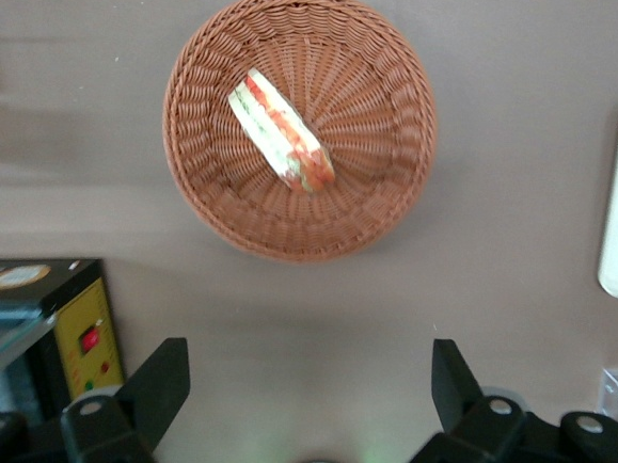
Question: Can you estimate how wide the basket actually is?
1: 11 in
2: 8 in
3: 16 in
Answer: 1

Question: the depth at the basket?
1: 6 in
2: 11 in
3: 19 in
4: 3 in
Answer: 3

Question: At what distance from the camera does the sandwich appear?
1: 51 in
2: 16 in
3: 28 in
Answer: 2

